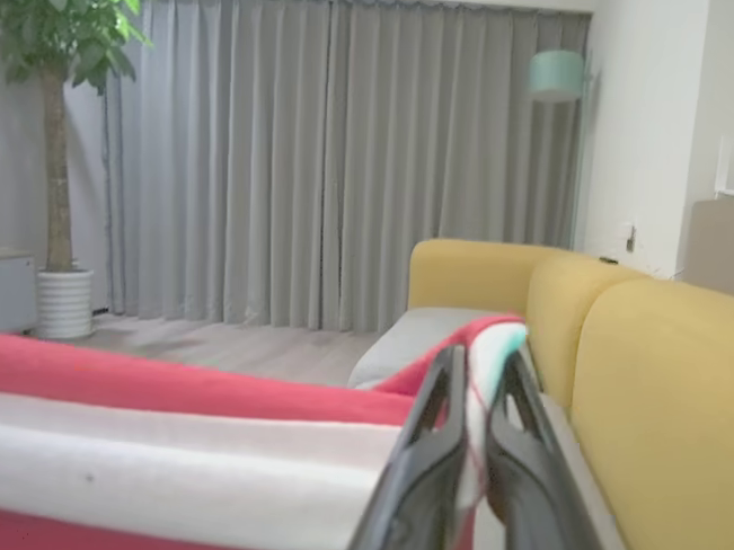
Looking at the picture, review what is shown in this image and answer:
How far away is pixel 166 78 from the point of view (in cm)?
380.0

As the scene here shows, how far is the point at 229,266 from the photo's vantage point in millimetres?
3852

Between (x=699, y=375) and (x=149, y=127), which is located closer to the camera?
(x=699, y=375)

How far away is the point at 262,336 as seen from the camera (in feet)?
11.509

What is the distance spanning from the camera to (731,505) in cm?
50.0

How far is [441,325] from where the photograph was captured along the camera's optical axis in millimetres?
2176

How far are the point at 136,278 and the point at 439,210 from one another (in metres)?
2.025

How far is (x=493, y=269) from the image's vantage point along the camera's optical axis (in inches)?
106.91

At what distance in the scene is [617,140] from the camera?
2341 mm

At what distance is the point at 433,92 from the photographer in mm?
3492

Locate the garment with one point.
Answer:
(33, 497)

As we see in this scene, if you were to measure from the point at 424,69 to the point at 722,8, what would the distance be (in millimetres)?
2213

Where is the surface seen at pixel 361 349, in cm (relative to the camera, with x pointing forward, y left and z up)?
(322.2, 2.8, -43.3)

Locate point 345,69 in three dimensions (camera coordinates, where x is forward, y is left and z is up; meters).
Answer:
(3.580, 0.115, 1.249)

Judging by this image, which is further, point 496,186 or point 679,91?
point 496,186

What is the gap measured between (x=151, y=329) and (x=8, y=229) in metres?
0.871

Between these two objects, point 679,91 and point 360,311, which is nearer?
point 679,91

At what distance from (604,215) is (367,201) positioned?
5.241ft
